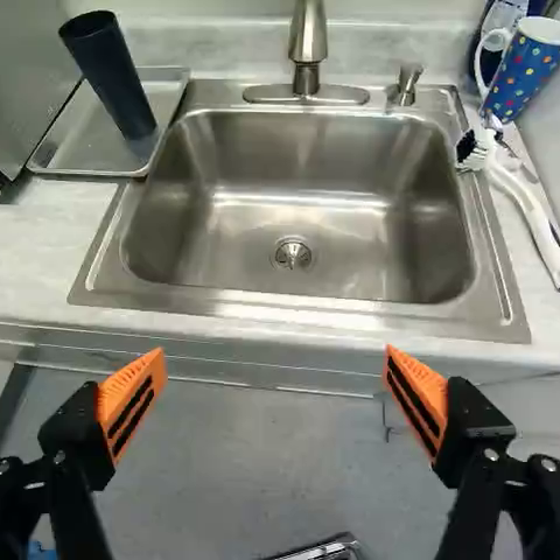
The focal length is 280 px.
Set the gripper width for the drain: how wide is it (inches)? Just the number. 3.6
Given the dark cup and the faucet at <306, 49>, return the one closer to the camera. faucet
